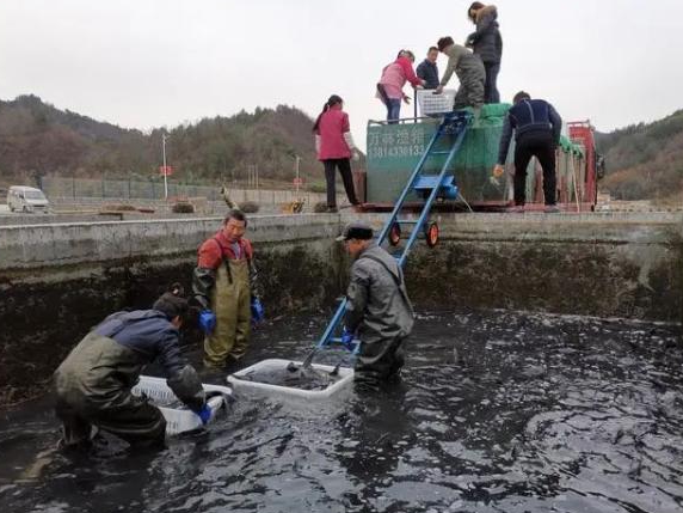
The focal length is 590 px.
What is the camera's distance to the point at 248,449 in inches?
181

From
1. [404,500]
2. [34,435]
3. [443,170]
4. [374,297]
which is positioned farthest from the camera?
[443,170]

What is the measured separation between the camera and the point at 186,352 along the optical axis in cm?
746

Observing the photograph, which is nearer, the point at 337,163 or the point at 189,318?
the point at 189,318

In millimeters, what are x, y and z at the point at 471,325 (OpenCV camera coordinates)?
(1880, 1005, 8609)

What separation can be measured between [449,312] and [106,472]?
6413 millimetres

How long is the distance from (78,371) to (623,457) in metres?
4.03

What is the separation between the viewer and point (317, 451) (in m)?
4.54

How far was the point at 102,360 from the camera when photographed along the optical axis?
4327 millimetres

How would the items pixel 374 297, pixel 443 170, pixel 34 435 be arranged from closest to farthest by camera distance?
pixel 34 435 < pixel 374 297 < pixel 443 170

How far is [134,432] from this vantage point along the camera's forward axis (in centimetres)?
443

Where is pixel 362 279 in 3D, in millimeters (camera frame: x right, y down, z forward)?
(200, 217, 5685)

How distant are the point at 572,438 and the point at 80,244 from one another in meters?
5.14

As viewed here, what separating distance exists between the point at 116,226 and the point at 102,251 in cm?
37

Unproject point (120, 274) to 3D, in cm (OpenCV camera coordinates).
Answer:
(-254, 21, 683)

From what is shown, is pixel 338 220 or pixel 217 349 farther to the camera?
pixel 338 220

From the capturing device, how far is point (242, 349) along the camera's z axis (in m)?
7.19

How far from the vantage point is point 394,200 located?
10859 millimetres

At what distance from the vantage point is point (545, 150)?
9.15m

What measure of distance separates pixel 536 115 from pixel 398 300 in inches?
188

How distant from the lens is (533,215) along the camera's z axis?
9493mm

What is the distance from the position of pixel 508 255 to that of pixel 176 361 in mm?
6609

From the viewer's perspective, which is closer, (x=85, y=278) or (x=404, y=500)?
(x=404, y=500)
